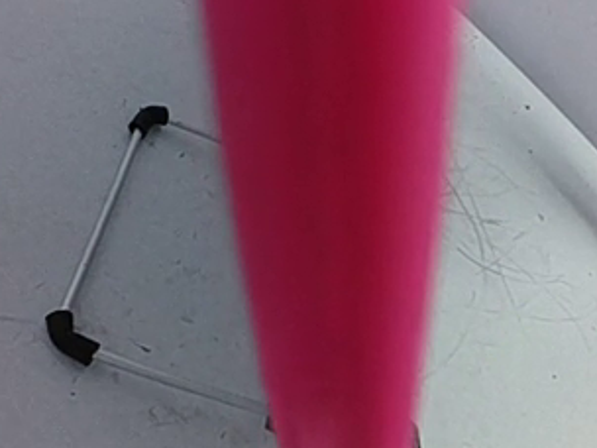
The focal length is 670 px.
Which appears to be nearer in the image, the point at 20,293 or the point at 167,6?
the point at 20,293

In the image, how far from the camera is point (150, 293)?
0.983 feet

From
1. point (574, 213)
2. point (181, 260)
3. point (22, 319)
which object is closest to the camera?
point (22, 319)

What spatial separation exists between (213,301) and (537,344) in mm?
232

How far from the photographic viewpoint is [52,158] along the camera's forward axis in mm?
313

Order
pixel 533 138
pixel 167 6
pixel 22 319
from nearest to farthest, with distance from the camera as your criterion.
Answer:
pixel 22 319
pixel 167 6
pixel 533 138

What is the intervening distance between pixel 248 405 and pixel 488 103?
0.424 m

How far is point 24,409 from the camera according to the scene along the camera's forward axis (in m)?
0.237

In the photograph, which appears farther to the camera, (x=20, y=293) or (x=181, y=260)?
(x=181, y=260)

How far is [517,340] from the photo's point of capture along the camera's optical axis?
0.416m

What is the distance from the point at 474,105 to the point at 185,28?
0.286m

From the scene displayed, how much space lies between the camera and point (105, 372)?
26.5cm

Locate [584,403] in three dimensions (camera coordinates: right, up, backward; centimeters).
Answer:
(19.0, -12.5, -41.3)

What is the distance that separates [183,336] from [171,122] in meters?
0.133

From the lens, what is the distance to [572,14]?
68.3 cm

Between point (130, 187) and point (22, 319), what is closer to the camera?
point (22, 319)

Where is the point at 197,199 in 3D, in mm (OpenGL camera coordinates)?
(-53, 13, -349)

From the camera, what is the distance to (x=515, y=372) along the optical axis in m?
0.397

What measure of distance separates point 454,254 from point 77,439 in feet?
0.916

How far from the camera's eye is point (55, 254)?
0.936ft

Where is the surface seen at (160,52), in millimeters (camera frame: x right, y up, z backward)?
(-88, 106, -403)

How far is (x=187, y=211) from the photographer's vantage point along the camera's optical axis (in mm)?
341

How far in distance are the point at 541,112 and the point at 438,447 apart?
0.453 m
